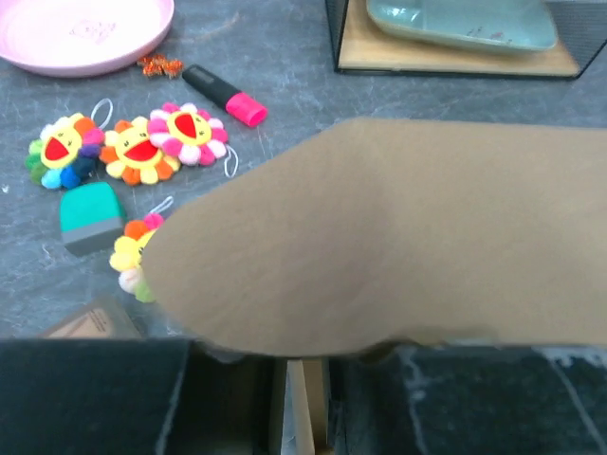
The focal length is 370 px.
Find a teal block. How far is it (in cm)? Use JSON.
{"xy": [90, 216], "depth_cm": 28.0}
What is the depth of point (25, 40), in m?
0.39
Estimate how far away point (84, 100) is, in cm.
37.1
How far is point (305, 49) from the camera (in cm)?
43.8
